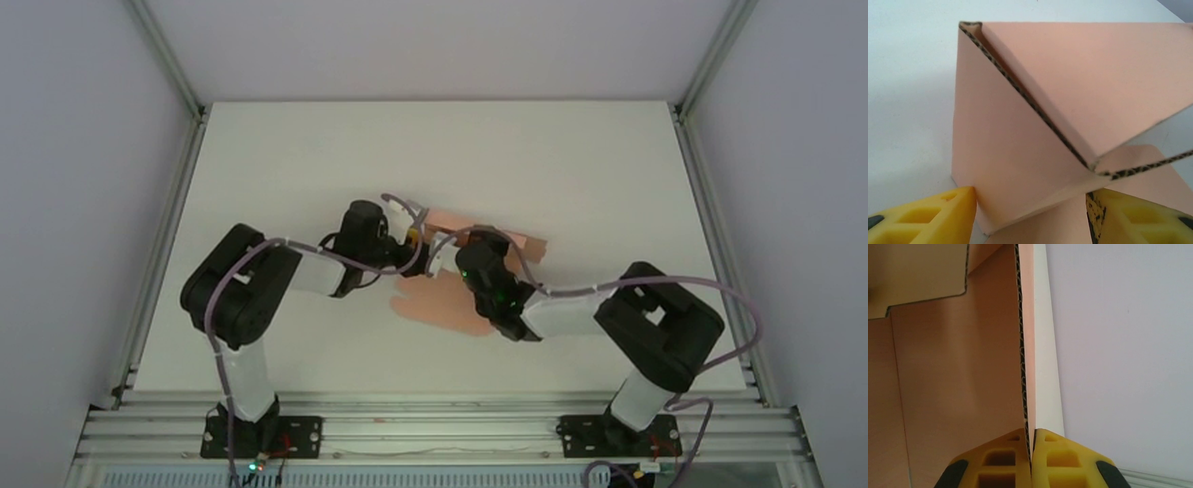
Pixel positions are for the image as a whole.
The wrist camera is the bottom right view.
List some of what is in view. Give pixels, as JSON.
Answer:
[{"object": "paper box", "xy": [954, 371]}]

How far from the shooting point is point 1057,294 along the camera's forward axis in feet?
1.603

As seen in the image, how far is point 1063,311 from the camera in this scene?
0.500 m

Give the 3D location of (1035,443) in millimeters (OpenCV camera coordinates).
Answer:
(2, 30, 75)

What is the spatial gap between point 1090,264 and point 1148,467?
1.993 feet

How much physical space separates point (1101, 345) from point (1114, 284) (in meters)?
0.144

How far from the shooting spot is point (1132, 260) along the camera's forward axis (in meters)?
0.402

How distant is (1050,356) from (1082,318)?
12.6cm

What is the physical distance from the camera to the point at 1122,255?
40.5 centimetres

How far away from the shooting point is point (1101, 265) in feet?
1.403

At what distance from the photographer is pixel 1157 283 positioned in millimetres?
403

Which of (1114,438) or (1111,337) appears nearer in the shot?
(1111,337)

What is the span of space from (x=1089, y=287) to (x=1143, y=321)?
5.70 inches

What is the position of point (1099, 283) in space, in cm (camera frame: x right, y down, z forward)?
(15.3, -18.5, 44.4)

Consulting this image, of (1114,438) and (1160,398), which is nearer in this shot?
(1160,398)

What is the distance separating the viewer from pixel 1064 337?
52.7cm

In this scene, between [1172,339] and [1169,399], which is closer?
[1172,339]

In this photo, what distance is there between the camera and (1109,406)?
0.563m
